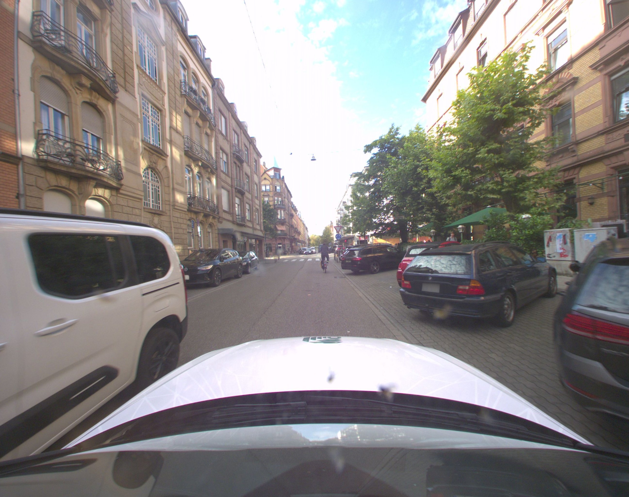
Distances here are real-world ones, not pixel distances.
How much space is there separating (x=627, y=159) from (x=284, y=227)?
53.7m

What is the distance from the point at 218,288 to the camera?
9425mm

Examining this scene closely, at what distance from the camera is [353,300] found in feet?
21.7

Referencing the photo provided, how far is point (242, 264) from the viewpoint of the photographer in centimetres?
1295

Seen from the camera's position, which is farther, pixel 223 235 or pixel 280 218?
pixel 280 218

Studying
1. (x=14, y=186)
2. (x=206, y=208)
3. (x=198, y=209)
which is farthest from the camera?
(x=206, y=208)

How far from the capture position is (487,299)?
3.71m

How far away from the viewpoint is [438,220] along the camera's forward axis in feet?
51.8

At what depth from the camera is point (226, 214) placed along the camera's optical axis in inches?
855

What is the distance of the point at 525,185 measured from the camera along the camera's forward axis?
958 cm

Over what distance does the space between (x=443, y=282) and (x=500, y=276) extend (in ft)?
3.23

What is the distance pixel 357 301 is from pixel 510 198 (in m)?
9.21

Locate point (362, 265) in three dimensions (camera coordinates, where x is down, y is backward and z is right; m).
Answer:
(0.95, -12.24, 2.26)

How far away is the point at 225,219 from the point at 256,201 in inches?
484

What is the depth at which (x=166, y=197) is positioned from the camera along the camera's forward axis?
43.3 ft

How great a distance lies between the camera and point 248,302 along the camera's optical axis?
6.69 metres

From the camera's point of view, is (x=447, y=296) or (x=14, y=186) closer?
(x=447, y=296)

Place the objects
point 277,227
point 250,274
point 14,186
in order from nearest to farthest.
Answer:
point 14,186 → point 250,274 → point 277,227

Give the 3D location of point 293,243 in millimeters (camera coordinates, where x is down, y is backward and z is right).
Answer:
(-1161, -73621, -7868)

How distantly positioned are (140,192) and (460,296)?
1307 cm

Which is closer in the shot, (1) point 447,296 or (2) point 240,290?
(1) point 447,296

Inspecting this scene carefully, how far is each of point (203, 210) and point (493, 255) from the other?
16.3 m

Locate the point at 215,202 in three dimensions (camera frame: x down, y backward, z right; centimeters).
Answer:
(-361, -1957, -856)
